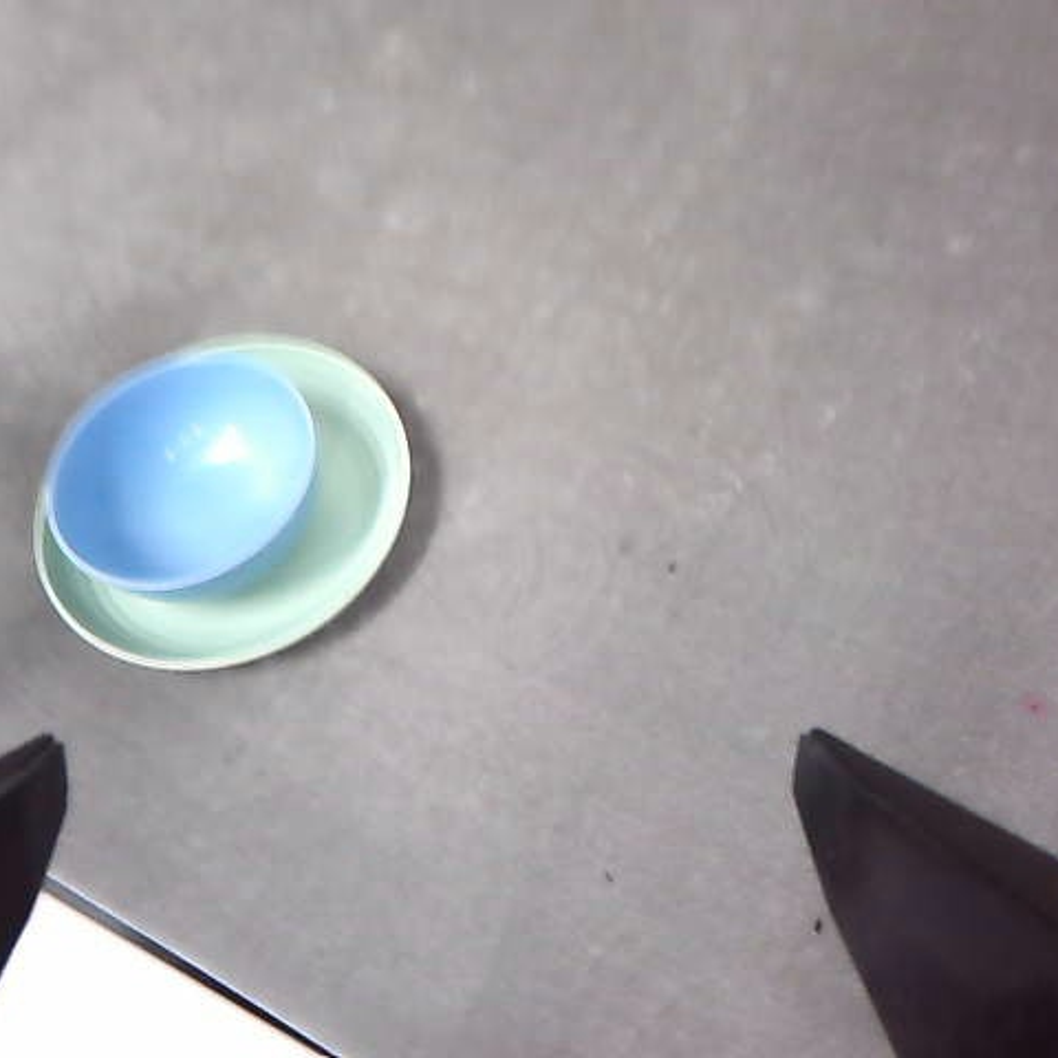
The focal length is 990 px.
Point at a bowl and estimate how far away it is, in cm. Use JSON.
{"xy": [179, 472], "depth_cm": 53.6}
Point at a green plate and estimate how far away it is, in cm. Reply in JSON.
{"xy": [195, 633], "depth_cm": 50.1}
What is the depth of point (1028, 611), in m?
0.439
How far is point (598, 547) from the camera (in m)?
0.487
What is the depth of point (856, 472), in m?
0.487
